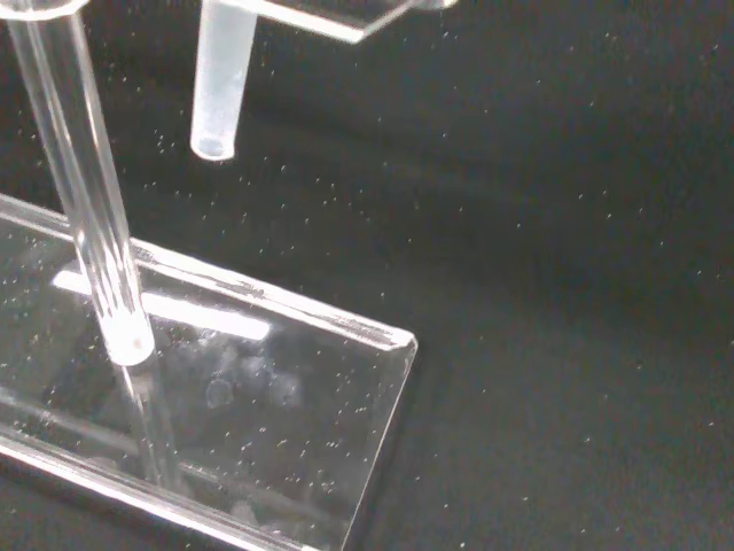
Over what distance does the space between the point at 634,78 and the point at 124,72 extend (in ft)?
0.991

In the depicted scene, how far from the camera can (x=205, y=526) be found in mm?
229

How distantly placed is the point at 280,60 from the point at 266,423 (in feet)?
0.783

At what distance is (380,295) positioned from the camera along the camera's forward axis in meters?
0.301

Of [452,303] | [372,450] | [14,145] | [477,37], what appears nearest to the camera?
[372,450]

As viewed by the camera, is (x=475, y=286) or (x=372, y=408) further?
(x=475, y=286)

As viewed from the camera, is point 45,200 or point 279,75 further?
point 279,75

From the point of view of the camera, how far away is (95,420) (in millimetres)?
248

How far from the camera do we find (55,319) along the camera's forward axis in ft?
0.898

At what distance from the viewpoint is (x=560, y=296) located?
31.1cm

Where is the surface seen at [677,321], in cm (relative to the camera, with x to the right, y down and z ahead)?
(13.4, 2.0, 30.9)

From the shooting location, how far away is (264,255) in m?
0.310

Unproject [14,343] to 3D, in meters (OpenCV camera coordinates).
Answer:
(-0.133, 0.025, 0.265)

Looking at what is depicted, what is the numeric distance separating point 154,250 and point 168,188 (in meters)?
0.042

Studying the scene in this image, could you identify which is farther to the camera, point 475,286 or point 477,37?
point 477,37

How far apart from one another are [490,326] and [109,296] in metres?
0.151

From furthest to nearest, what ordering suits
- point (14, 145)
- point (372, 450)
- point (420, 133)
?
point (420, 133), point (14, 145), point (372, 450)

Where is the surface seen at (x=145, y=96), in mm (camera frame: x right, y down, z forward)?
(-119, -95, 375)

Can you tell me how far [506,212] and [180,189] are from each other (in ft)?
0.515

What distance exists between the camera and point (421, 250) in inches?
12.64

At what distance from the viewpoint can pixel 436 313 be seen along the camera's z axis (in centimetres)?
29.8

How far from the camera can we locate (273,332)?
280mm

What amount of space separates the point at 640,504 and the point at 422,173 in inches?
7.24
